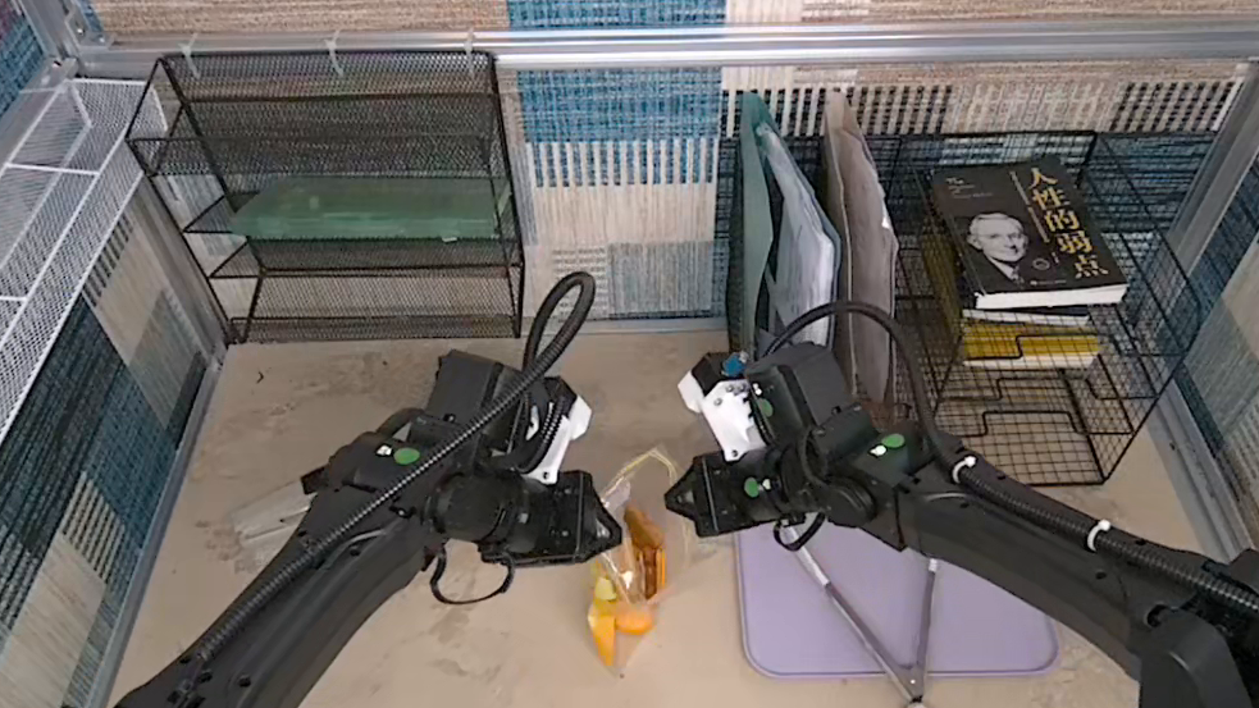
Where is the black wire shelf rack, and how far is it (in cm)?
(324, 196), 98.8 cm
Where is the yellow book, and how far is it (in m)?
(1016, 338), 0.923 m
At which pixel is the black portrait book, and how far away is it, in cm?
(1023, 237), 99.6 cm
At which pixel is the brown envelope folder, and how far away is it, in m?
(862, 270), 1.024 m
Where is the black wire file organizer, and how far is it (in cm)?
(1067, 275), 95.4 cm
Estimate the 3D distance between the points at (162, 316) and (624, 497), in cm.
64.2
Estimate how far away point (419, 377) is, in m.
1.188
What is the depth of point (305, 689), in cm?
50.3
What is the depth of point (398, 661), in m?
0.956
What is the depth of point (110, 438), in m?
1.031
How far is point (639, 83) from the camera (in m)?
1.017
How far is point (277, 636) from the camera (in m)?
0.488
